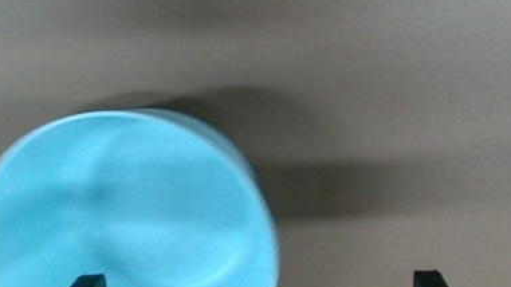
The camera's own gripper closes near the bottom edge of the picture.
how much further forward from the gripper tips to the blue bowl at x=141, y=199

8.7 cm.

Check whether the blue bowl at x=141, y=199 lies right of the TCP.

No.

